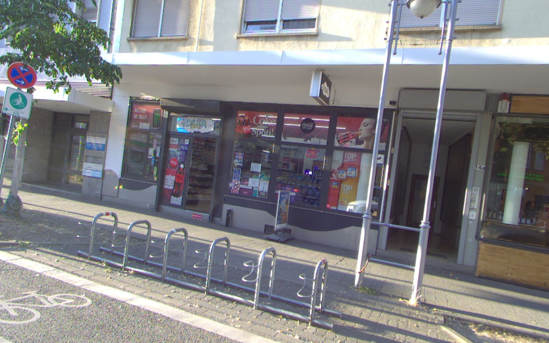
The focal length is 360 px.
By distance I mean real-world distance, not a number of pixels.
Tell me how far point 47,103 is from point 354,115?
941 cm

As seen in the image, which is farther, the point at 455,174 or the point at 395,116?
the point at 455,174

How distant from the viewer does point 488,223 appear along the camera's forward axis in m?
7.23

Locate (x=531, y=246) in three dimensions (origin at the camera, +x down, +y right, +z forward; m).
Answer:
(1.42, 5.02, 7.00)

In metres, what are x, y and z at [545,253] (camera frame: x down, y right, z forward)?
(1.52, 5.18, 6.86)

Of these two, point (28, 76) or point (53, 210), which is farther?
point (53, 210)

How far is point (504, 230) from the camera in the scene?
7.22 metres

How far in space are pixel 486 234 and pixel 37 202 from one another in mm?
11156

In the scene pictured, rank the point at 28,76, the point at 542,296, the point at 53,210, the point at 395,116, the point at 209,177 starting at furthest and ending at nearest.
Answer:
the point at 209,177 → the point at 53,210 → the point at 395,116 → the point at 542,296 → the point at 28,76

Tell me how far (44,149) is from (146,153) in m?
5.59

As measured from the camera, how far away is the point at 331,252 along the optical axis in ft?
26.3

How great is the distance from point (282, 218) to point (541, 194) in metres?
13.0

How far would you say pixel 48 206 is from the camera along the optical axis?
9473mm

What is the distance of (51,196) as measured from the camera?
11310 mm

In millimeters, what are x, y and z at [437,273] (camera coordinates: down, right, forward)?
(1983, 3306, 7283)

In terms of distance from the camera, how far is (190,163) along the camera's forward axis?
10413 millimetres

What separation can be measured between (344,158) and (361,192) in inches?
34.8

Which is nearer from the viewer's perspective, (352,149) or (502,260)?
(502,260)

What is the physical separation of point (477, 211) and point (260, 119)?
5.49 metres

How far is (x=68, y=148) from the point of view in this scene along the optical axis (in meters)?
13.7

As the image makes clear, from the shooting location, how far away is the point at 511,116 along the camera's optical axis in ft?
23.8

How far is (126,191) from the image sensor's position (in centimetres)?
1126

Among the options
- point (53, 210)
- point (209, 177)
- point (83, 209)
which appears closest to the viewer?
point (53, 210)
